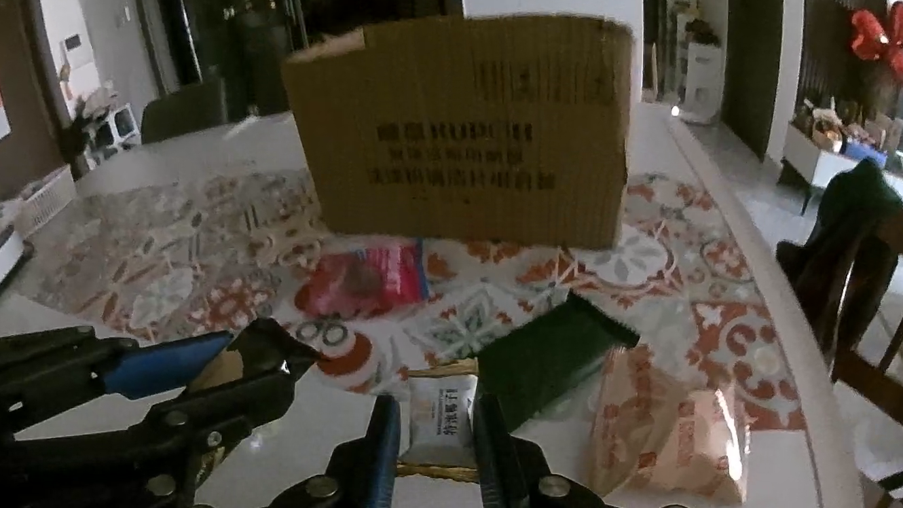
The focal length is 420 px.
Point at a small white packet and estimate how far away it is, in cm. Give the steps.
Pixel: (443, 394)
Endpoints: (410, 411), (470, 413)
Apparent span = sqrt((470 - 410)**2 + (413 - 411)**2) = 60 px
Real span ~ 1.7 cm
Distance from the camera = focal length * real span / apparent span = 420 * 1.7 / 60 = 11.9 cm
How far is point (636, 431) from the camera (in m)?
0.144
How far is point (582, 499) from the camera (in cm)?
7.1
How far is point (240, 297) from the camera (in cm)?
29.1
